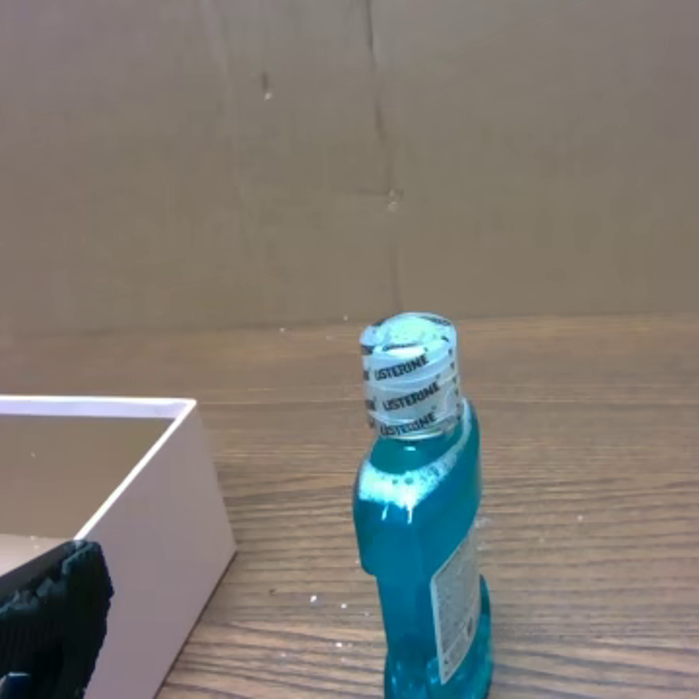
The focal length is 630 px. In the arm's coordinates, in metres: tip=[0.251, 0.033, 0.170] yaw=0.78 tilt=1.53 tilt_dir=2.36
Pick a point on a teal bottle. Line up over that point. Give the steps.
Teal bottle: pixel (418, 478)
Spot straight below the gripper: below the image
Error right in the image ~ 0.001 m
Error up in the image ~ 0.088 m
Image right, in the arm's axes = (cos(yaw), sin(yaw)) = (cos(0.78), sin(0.78)) = (0.711, 0.703)
Image up, in the arm's axes = (-sin(yaw), cos(yaw)) = (-0.703, 0.711)
Move = error right * image right + error up * image up = 0.001 * (0.711, 0.703) + 0.088 * (-0.703, 0.711) = (-0.061, 0.063) m
Goal = tip + move = (0.251, 0.033) + (-0.061, 0.063) = (0.190, 0.096) m
Distance to move = sqrt((-0.061)**2 + 0.063**2) = 0.088 m
Lined up before the move (within 0.02 m)? 0.088 >= 0.02, so no
